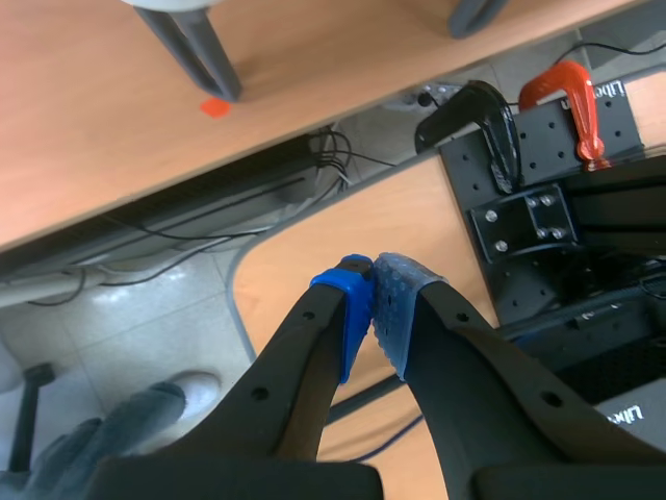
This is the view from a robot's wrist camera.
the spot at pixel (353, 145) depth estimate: 45 in
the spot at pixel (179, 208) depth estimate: 22 in
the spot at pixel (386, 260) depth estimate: 5 in
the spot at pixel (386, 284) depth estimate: 5 in
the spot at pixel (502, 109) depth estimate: 14 in
